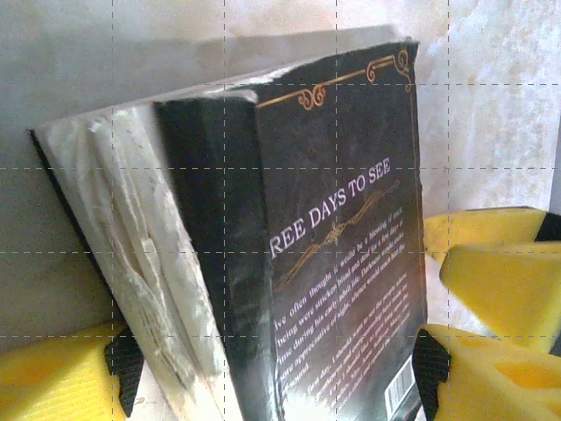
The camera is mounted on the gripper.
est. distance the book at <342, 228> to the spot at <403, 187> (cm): 4.8
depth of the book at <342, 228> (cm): 12.5
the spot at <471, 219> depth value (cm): 17.9
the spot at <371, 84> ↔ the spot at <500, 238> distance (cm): 11.5
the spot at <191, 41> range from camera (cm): 9.1
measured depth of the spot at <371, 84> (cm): 12.4
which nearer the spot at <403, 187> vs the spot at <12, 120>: spot at <12, 120>
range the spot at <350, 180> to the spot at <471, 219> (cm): 9.5
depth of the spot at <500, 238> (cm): 17.8
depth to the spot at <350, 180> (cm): 12.4
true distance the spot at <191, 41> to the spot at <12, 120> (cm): 4.7
